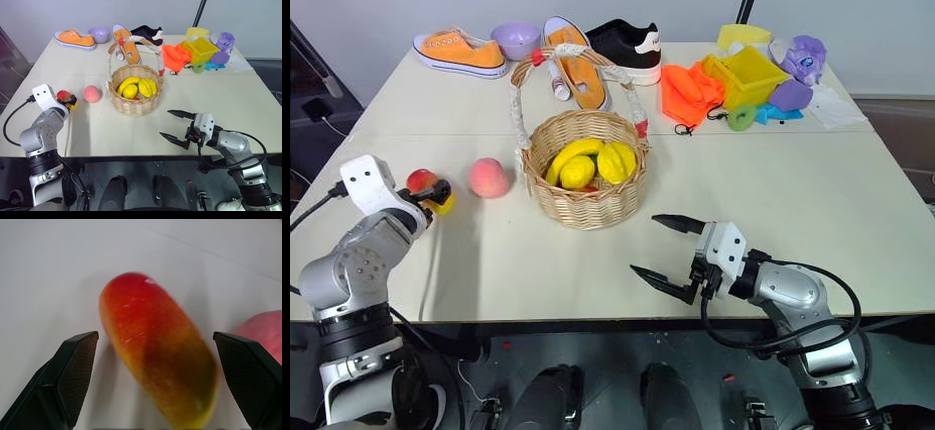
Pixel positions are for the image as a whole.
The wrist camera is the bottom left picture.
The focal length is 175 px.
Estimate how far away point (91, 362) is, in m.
0.089
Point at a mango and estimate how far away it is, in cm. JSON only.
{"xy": [159, 351], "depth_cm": 9.2}
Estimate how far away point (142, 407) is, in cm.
11.5
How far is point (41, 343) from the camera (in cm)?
12.6
